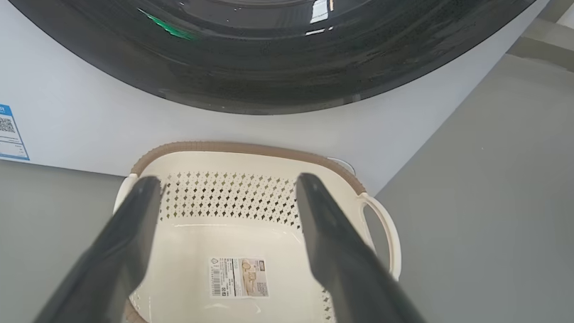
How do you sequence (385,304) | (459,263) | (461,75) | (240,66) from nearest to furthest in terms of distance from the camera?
1. (385,304)
2. (240,66)
3. (461,75)
4. (459,263)

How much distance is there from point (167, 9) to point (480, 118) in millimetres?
968

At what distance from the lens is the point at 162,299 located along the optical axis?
43.6cm

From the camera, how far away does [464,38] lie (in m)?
0.32

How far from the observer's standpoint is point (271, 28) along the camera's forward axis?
31.1 centimetres

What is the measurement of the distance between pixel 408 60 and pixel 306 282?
34.2cm

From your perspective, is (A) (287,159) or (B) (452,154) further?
(B) (452,154)

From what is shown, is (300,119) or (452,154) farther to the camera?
(452,154)

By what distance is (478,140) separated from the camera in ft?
3.10

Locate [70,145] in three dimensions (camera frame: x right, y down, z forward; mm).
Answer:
(-300, -21, 441)

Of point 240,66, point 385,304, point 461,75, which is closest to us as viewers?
point 385,304

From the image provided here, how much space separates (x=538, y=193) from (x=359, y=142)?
61.9cm

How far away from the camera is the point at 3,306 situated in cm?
36.6

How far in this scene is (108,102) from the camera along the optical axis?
391 millimetres

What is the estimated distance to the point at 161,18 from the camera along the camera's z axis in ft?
0.95

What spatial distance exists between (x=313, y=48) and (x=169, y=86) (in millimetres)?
143

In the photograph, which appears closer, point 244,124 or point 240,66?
point 240,66

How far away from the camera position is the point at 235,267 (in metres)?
0.50

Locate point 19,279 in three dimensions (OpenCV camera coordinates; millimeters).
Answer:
(-339, 152, 391)

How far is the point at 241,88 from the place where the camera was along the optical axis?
0.34 metres

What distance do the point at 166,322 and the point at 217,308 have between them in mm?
68

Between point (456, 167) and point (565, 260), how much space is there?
0.26 m

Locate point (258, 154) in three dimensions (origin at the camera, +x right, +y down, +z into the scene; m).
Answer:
(-0.038, -0.008, 0.468)
